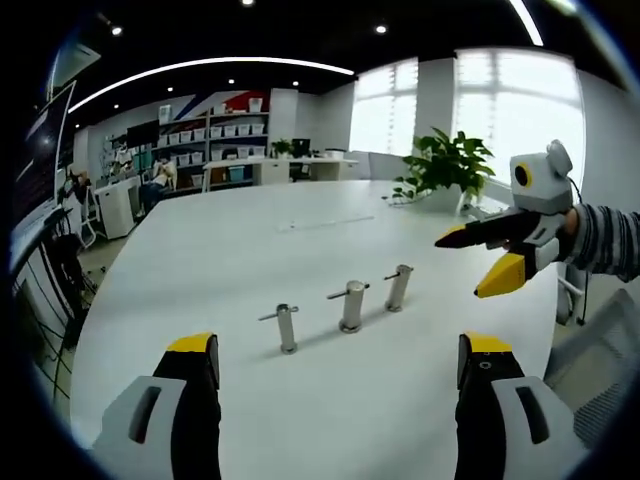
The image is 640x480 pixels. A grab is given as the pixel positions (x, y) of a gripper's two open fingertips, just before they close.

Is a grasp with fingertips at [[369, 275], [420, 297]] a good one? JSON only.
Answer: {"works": true}

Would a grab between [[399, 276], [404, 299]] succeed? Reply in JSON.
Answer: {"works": true}

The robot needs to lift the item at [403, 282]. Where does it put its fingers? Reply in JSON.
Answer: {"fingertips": [[375, 285], [418, 286]]}

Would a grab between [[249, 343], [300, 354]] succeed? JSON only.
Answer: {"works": false, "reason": "slips"}

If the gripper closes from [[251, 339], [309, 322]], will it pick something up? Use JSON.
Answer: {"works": true}

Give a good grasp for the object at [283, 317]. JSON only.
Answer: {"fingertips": [[244, 343], [316, 318]]}

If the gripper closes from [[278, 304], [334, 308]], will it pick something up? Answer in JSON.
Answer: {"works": false, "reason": "finger_hits_object"}

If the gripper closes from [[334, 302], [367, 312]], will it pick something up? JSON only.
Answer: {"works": true}

